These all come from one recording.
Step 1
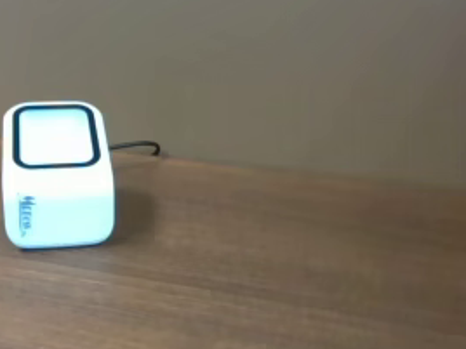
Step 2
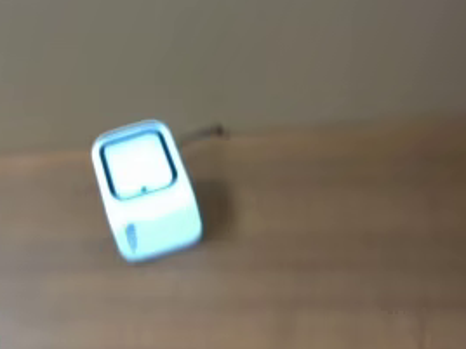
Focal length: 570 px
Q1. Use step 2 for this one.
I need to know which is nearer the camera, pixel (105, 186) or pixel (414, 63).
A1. pixel (105, 186)

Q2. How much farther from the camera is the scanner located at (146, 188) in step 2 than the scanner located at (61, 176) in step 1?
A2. 129 mm

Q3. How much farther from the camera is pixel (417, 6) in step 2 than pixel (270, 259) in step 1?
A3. 159 mm

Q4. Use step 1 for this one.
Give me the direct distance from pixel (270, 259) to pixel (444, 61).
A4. around 275 mm

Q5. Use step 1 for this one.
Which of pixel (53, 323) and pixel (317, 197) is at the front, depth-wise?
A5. pixel (53, 323)

